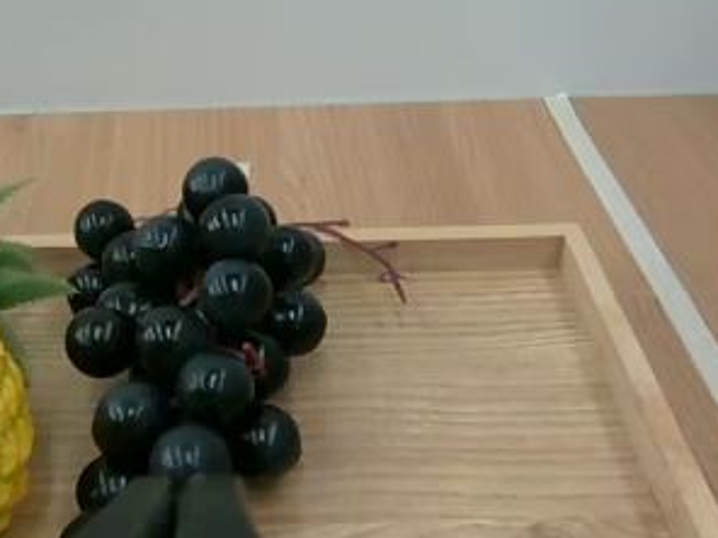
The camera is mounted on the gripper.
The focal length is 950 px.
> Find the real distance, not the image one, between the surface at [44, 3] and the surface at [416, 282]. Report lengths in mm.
232mm
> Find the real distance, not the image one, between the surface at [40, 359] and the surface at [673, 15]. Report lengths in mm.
342mm
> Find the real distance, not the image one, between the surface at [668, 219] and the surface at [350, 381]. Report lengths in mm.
170mm
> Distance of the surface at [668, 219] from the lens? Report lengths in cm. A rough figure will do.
40cm
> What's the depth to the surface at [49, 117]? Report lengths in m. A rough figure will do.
0.46m
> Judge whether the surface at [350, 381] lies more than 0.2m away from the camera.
Yes
